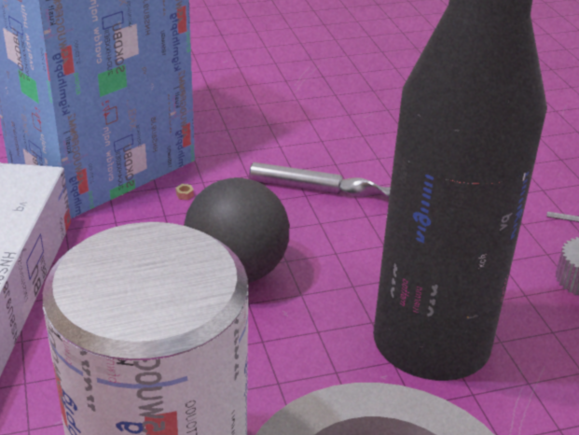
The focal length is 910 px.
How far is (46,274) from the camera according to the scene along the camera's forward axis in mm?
493

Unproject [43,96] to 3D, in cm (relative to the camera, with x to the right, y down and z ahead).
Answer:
(-13.4, -6.6, 49.4)

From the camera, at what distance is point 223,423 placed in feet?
1.12

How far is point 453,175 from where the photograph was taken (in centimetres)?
37.4

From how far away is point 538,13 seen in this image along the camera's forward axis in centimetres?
79.5

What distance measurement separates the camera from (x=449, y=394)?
43.6cm

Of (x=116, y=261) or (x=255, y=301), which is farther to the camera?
(x=255, y=301)

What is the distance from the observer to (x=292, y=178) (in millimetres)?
563

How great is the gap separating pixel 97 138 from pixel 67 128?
0.02 metres

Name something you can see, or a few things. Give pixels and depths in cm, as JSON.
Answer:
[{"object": "ball", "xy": [243, 222], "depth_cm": 45.9}]

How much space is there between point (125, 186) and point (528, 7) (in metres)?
0.29

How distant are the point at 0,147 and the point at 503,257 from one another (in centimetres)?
35.0

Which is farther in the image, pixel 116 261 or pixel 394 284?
pixel 394 284

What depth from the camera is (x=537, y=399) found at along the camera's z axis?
1.428 ft

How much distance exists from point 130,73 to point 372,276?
17.9 cm

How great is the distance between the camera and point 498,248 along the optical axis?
0.40 metres

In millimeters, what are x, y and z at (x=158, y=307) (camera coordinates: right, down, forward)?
(-45, 31, 315)
